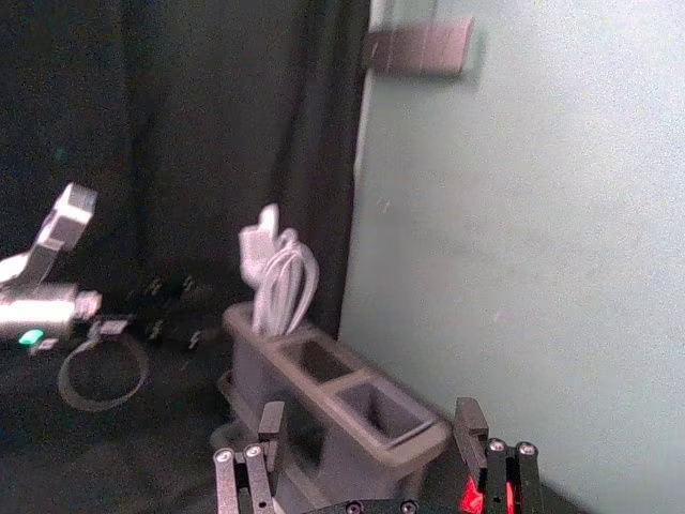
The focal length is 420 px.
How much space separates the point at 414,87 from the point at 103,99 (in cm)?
59.5

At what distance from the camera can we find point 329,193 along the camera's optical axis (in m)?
1.005

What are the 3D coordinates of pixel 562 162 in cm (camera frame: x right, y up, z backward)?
(36.5, 15.8, -69.2)

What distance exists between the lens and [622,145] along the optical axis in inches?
24.77

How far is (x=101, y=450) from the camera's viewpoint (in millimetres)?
425

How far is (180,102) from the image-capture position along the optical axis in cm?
82.1

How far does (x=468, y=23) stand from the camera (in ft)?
2.447

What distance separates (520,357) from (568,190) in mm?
315

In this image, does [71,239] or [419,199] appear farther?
[419,199]

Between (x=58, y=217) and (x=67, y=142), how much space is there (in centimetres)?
47.7

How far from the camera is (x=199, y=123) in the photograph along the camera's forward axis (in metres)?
0.854

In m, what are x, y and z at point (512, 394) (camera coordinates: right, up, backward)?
(0.327, -0.262, -0.805)

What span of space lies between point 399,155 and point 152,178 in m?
0.521

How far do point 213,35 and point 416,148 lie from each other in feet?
1.511

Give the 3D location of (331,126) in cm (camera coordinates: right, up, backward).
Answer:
(-2.4, 30.1, -96.6)

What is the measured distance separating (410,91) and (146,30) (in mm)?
519

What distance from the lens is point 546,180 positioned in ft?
2.348

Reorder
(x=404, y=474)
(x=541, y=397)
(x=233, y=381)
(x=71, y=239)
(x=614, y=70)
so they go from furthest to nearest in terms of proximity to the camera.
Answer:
(x=541, y=397), (x=614, y=70), (x=233, y=381), (x=71, y=239), (x=404, y=474)

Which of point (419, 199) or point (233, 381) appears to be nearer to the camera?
point (233, 381)

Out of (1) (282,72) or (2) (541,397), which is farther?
(1) (282,72)

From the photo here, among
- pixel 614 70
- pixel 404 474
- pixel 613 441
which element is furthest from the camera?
pixel 613 441

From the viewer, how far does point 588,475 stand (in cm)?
72.2

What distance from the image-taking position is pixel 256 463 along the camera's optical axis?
12.5 cm
